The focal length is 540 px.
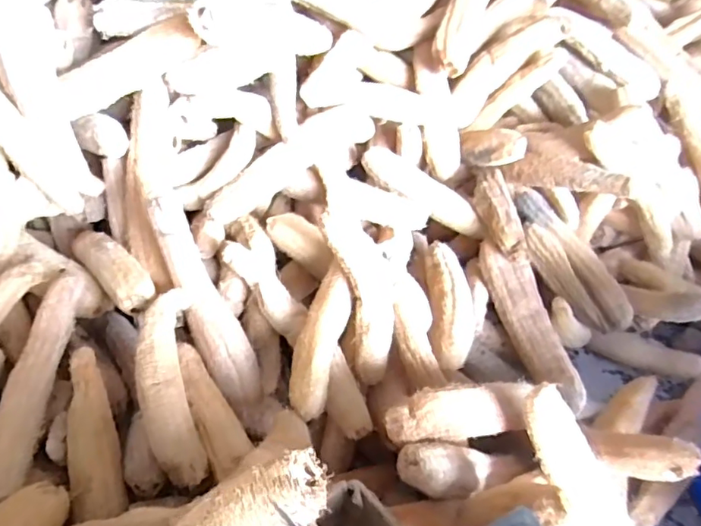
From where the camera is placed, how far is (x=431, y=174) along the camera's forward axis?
1.34 metres

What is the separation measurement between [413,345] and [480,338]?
0.29m

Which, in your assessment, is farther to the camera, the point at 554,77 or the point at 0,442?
the point at 554,77

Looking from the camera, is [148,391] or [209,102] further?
[209,102]

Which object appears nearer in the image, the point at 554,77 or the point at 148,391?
the point at 148,391

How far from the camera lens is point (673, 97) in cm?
145.4

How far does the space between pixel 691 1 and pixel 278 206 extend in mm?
1514

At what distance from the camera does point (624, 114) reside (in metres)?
1.24

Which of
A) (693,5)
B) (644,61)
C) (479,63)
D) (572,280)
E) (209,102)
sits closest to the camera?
(209,102)

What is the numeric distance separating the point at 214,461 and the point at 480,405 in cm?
39.3

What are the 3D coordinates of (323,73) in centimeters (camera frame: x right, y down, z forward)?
(-6.8, -45.4, 130.1)

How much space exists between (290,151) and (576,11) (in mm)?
999

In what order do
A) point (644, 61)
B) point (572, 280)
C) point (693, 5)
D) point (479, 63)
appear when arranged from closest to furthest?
1. point (572, 280)
2. point (479, 63)
3. point (644, 61)
4. point (693, 5)

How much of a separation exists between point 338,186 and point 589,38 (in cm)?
92.0

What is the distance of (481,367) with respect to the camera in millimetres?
1077

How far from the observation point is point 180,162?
3.691ft

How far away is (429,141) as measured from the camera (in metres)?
1.29

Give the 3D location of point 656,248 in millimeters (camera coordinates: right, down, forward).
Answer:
(671, -31, 1277)

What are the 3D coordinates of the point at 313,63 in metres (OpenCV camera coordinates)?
(-0.081, -0.422, 1.147)

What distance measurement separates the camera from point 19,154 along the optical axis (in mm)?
830

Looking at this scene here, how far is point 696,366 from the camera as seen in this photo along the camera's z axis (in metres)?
1.16

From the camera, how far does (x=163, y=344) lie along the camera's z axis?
2.483ft

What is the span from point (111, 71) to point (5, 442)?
62.8cm
